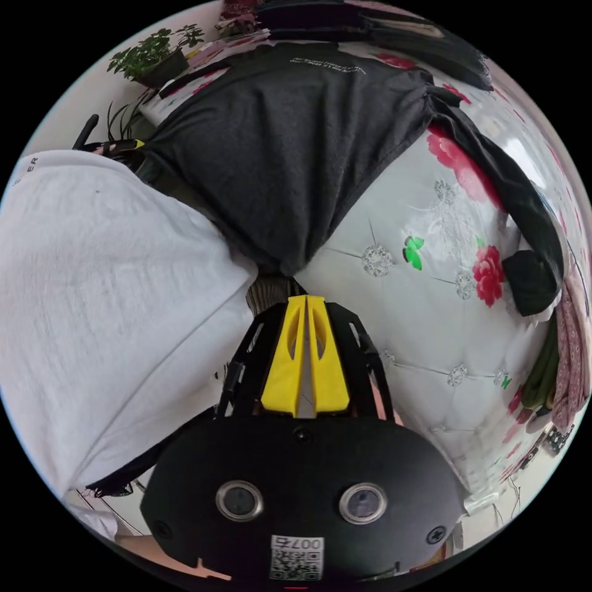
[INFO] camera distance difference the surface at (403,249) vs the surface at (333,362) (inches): 3.4
